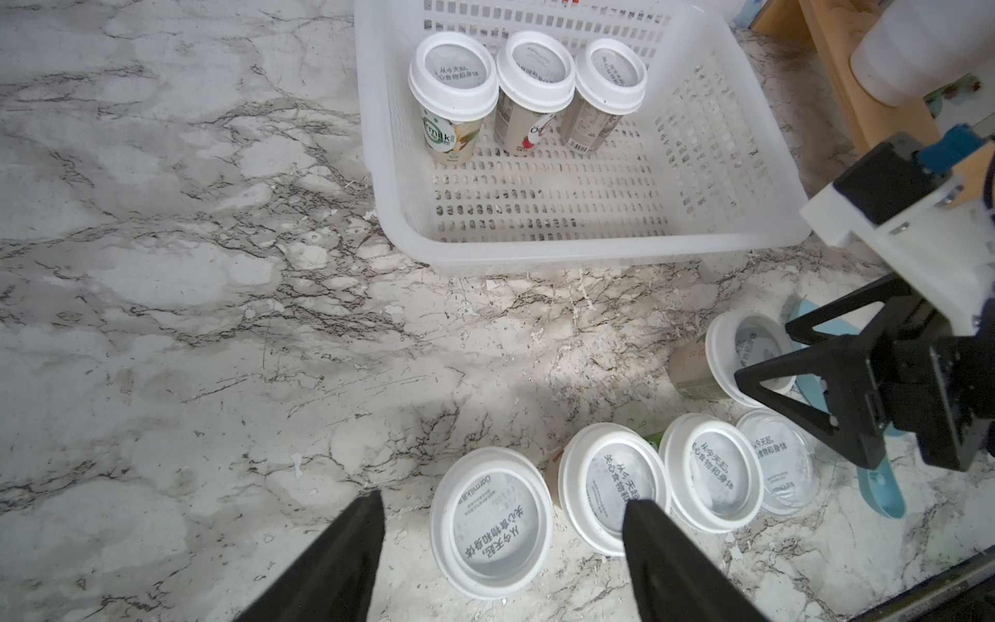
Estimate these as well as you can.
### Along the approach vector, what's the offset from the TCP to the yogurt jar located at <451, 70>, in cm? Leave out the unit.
26.7

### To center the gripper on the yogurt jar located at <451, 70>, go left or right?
left

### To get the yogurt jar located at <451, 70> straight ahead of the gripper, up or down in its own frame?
up

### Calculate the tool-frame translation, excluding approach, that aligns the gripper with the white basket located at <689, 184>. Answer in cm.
right by 19.2 / up by 4.0

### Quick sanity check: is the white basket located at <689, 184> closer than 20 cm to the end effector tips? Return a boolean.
False

